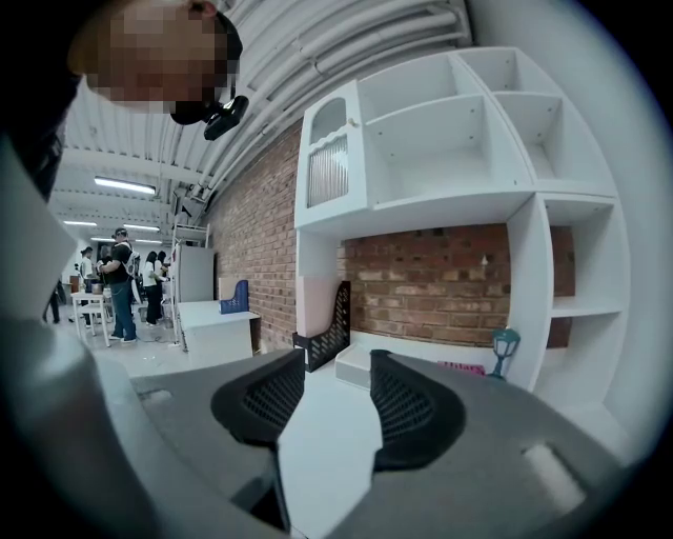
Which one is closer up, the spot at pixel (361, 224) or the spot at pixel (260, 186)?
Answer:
the spot at pixel (361, 224)
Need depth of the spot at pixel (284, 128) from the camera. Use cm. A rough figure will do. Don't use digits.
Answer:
one hundred twenty-seven centimetres
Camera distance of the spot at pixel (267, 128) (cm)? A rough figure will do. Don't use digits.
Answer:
one hundred nineteen centimetres
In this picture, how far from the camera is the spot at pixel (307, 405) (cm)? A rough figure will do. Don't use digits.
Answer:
thirty-three centimetres
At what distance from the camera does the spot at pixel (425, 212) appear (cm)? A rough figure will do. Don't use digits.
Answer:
thirty-nine centimetres
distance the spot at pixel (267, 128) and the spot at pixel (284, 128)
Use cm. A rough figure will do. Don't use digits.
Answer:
eighteen centimetres
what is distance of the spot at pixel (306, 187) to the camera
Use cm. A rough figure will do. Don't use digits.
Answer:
fifty-four centimetres
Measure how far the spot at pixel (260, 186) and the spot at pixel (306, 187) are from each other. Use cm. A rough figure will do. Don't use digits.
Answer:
one hundred twenty-two centimetres
